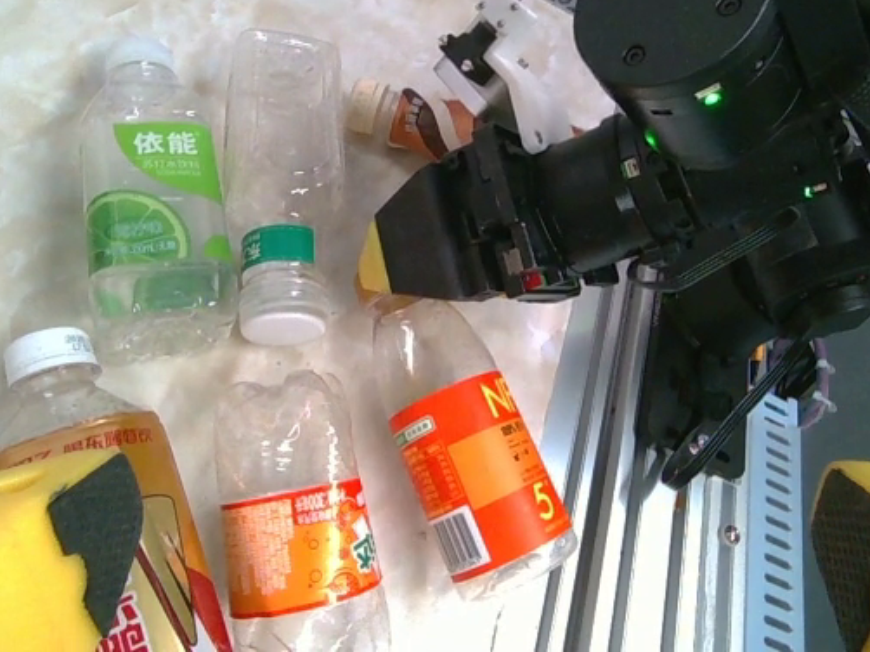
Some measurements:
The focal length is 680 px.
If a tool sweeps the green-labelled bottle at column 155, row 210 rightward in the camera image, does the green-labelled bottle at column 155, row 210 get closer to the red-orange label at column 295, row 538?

yes

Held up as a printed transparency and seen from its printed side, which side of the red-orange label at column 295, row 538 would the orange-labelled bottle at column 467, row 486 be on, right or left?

right

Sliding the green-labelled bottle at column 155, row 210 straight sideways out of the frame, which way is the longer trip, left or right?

right

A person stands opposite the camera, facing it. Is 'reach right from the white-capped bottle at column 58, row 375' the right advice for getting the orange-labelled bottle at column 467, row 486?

no

